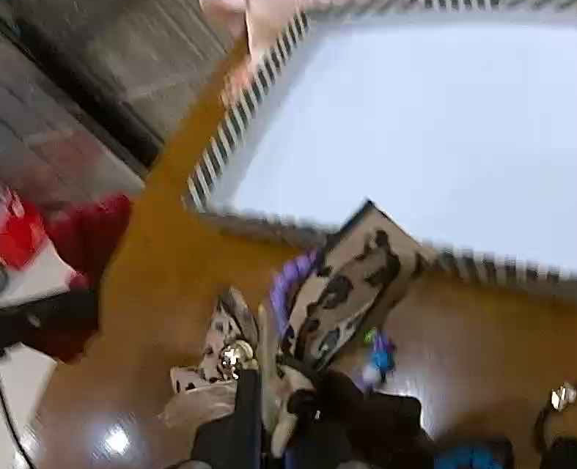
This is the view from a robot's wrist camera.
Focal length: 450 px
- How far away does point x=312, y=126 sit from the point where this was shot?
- 13.5 inches
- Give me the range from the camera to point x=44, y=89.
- 46.0 inches
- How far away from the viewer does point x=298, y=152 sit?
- 13.2 inches
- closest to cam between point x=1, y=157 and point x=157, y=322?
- point x=157, y=322
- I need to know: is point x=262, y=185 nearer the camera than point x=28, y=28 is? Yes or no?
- yes
